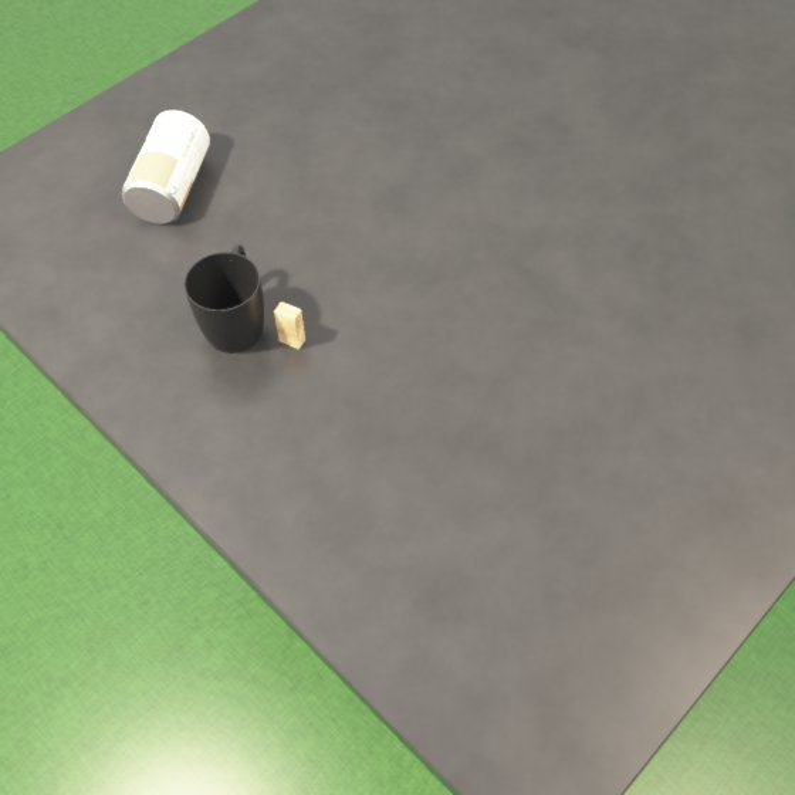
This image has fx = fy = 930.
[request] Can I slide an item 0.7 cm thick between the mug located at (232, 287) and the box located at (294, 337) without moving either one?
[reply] yes
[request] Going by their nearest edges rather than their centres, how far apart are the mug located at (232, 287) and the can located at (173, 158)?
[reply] 10.8 cm
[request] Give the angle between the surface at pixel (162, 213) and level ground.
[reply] 90 degrees
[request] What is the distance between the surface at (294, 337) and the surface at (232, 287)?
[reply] 9.0 cm
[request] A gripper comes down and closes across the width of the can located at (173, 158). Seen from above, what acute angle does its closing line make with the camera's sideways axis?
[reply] 11 degrees
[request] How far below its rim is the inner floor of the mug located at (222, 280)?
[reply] 7.9 cm
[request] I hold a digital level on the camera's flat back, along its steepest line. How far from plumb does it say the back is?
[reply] 58 degrees
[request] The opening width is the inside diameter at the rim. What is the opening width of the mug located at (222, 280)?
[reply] 7.2 cm
